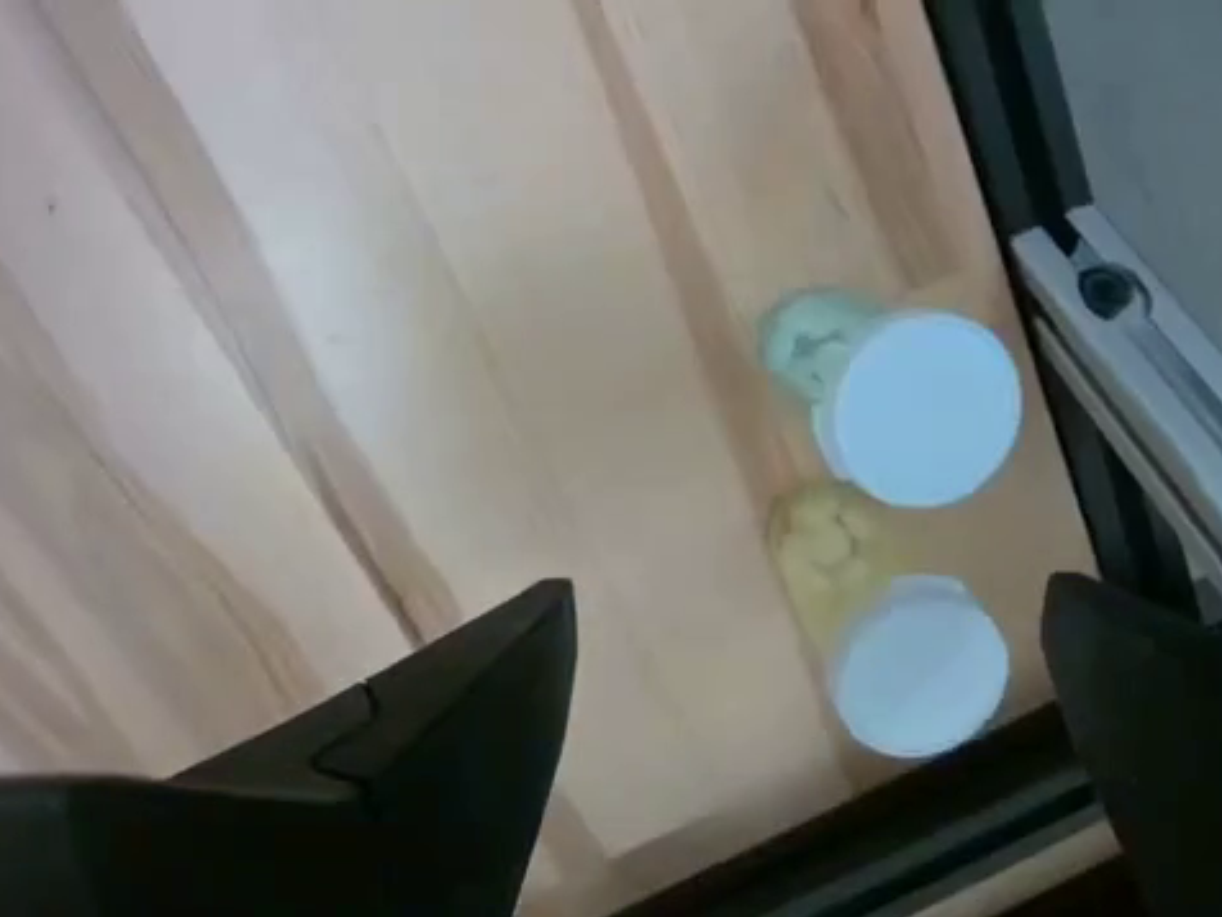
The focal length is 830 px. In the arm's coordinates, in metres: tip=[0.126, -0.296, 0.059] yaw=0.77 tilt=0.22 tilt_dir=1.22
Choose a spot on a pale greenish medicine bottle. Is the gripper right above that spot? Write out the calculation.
Pale greenish medicine bottle: at (899, 373)
Going straight down, the gripper lands at: (725, 487)
Error right in the image: about 0.011 m
Error up in the image: about 0.031 m
Image right, in the arm's axes = (cos(yaw), sin(yaw)) = (cos(0.77), sin(0.77)) = (0.718, 0.696)
Image up, in the arm's axes = (-sin(yaw), cos(yaw)) = (-0.696, 0.718)
Move = error right * image right + error up * image up = 0.011 * (0.718, 0.696) + 0.031 * (-0.696, 0.718) = (-0.014, 0.030) m
New position = tip + move = (0.126, -0.296) + (-0.014, 0.030) = (0.112, -0.266) m
Distance to move = sqrt((-0.014)^2 + 0.030^2) = 0.033 m
Lined up (within 0.02 m)? 0.033 >= 0.02, so no
